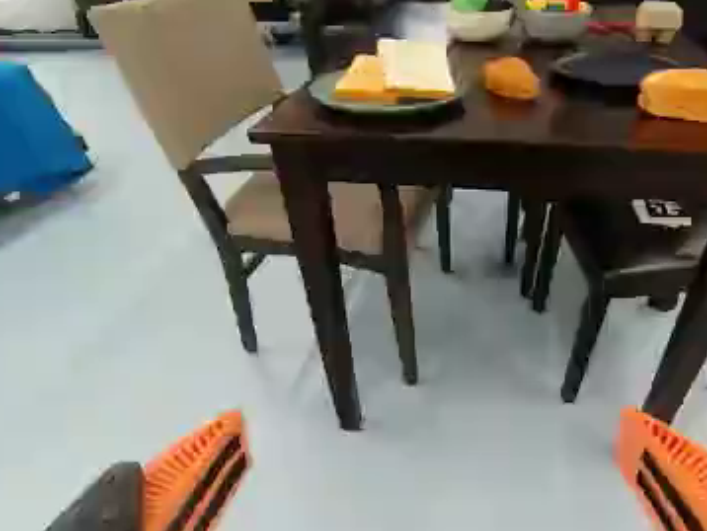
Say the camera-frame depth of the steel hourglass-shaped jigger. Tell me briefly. I don't see a steel hourglass-shaped jigger.
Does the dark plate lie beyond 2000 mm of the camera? No
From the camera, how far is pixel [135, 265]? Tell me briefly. The distance from the camera to pixel [135, 265] is 1896 mm.
